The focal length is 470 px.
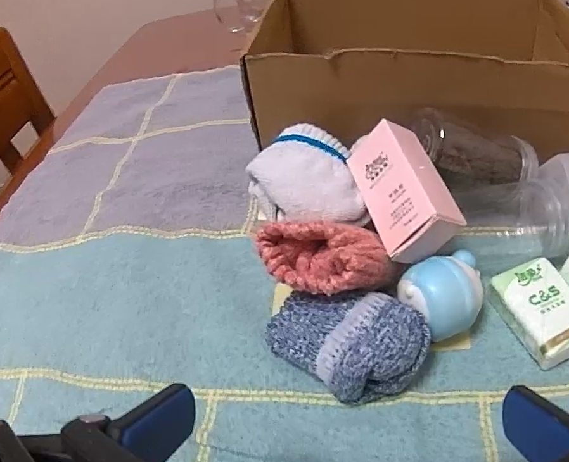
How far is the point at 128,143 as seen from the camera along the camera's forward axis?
1.527ft

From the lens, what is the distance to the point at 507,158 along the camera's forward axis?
0.955 ft

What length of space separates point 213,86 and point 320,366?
1.303 feet

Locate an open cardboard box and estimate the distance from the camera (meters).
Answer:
(438, 99), 0.311 meters

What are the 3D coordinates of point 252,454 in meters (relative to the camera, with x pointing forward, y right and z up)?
(0.222, -0.019, -0.114)

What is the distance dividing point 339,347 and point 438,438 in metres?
0.071

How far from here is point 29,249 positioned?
37.1cm

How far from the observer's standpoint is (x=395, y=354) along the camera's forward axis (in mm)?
211

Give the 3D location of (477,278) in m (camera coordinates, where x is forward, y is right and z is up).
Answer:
(0.240, 0.105, -0.025)

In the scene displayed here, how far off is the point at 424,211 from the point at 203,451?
0.172 meters

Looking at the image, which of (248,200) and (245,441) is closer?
(245,441)

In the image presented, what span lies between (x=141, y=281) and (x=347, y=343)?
0.168m

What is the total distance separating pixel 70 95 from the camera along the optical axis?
1491mm

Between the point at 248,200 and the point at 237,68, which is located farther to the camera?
the point at 237,68

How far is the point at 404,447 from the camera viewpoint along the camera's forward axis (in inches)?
8.29

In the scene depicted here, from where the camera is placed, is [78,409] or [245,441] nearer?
[245,441]

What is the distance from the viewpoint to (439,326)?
0.233m

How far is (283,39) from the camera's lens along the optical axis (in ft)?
1.485
